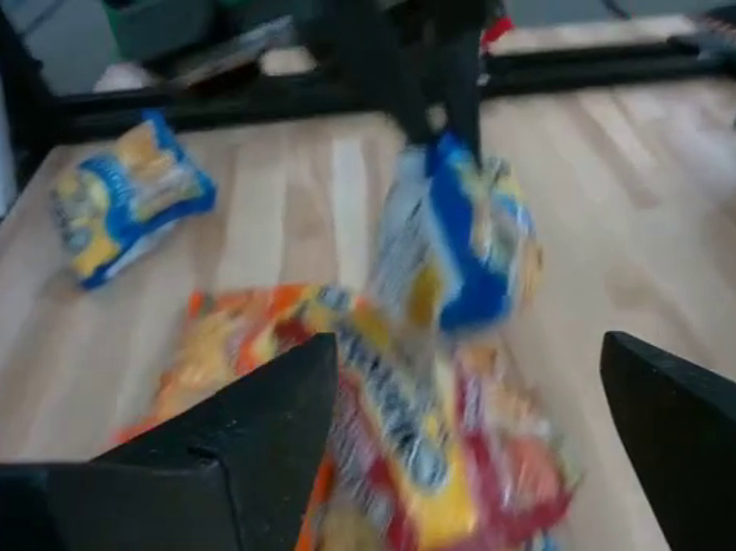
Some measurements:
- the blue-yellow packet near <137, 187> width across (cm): 10.7
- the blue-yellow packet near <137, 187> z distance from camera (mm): 373
